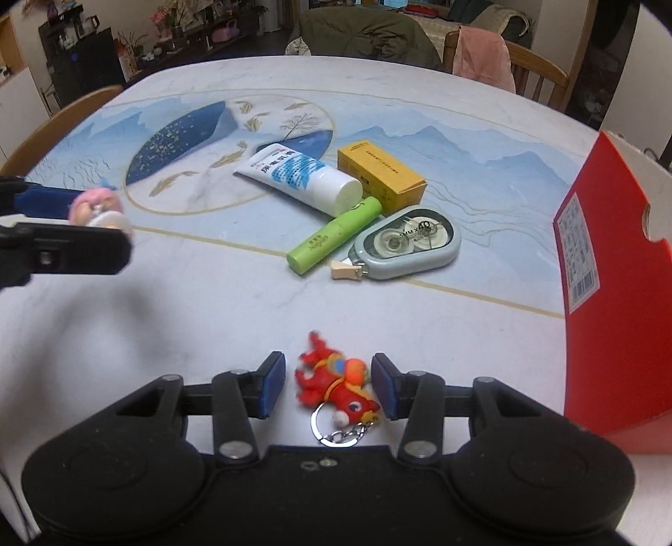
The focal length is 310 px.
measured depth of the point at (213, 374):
17.1 cm.
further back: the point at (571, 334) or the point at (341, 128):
The point at (341, 128).
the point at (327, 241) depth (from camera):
20.4 cm.
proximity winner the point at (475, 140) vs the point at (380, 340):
The point at (380, 340).
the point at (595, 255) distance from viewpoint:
15.7 cm.
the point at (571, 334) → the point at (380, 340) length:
14.0 cm.
